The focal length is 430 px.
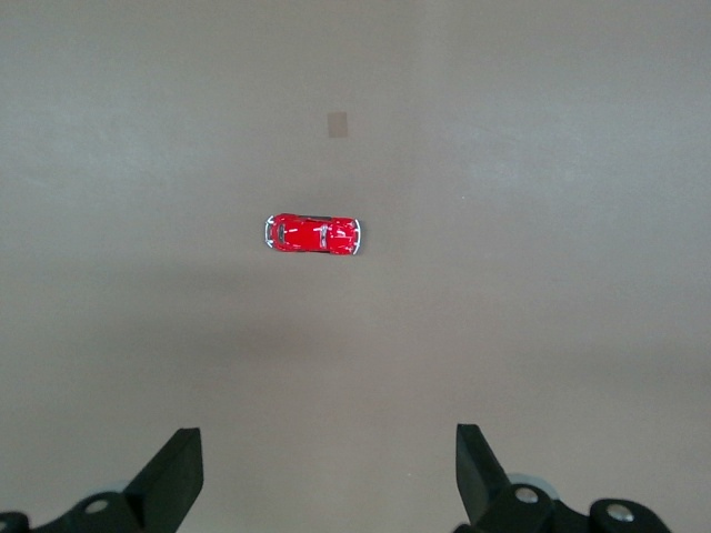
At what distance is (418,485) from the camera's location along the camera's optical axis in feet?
1.951

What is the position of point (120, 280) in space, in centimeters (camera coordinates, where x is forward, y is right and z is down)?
(56.4, -31.4, 1.2)

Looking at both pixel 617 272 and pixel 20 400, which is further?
pixel 20 400

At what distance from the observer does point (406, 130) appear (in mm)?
517

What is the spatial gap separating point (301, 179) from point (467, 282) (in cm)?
24.4

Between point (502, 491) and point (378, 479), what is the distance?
0.537m

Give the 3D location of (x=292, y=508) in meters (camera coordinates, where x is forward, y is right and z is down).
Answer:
(0.610, -0.094, 0.338)

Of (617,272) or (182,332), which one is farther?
(182,332)

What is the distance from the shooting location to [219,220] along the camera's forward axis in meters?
0.546

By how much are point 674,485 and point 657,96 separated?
0.506 metres

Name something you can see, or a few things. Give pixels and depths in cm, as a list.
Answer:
- red beetle toy (313, 233): 51.7 cm

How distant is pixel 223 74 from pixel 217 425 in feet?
1.505

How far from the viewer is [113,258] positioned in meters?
0.559

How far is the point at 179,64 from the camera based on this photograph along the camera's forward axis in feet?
1.692

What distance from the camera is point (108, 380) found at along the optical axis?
58.8 centimetres

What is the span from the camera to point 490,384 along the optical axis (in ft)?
1.854

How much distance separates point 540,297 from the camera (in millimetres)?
542

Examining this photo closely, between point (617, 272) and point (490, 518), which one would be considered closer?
point (490, 518)
